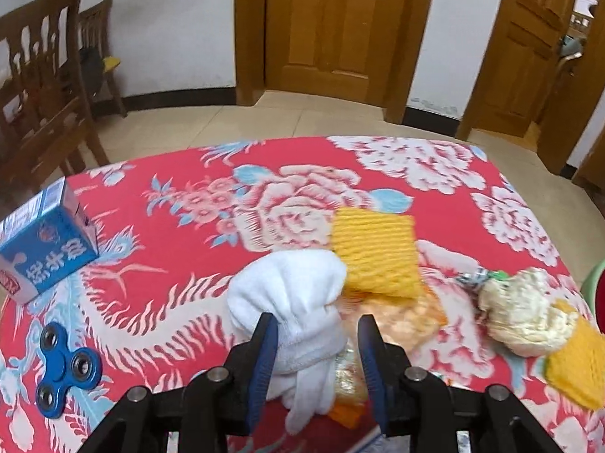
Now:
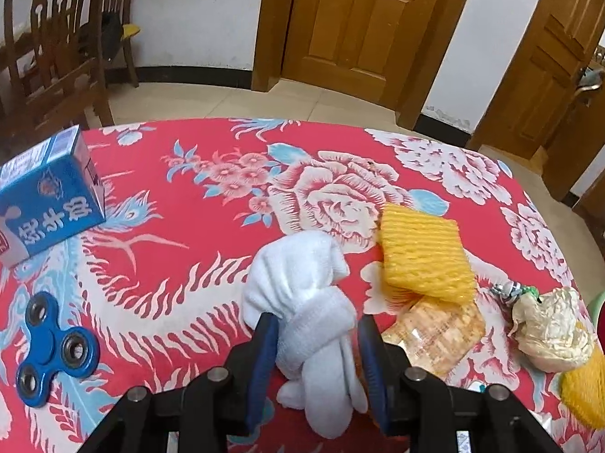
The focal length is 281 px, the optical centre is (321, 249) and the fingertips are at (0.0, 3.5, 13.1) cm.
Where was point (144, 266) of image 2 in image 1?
[133, 291]
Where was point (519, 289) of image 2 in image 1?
[485, 275]
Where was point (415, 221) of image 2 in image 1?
[366, 222]
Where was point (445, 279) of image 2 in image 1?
[386, 276]
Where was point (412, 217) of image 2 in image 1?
[364, 218]
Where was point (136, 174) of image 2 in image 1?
[122, 211]
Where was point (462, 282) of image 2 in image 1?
[404, 277]
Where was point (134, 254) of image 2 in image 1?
[124, 282]
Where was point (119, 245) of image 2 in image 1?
[111, 276]
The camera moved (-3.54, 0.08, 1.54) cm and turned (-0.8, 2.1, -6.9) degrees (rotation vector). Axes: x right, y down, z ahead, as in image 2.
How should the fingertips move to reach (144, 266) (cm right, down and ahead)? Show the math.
In image 1: (133, 291)
Lens distortion: too large to triangulate
Depth by eye ≈ 14.4 cm
Right of the camera ≈ -10.6 cm
Down from the camera ≈ 1.0 cm
Offset = (right, down, depth) - fingertips = (-10.6, 1.0, 14.4) - (0.0, 3.5, 13.1) = (-10.6, -2.5, 1.3) cm
Between the fingers? no
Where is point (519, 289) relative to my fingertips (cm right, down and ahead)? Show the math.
In image 1: (485, 275)
Lens distortion: too large to triangulate
Depth by eye ≈ 16.1 cm
Right of the camera ≈ 14.0 cm
Down from the camera ≈ 2.8 cm
Offset = (right, down, depth) - fingertips = (14.0, 2.8, 16.1) - (0.0, 3.5, 13.1) = (14.0, -0.7, 3.0) cm
Between the fingers? no
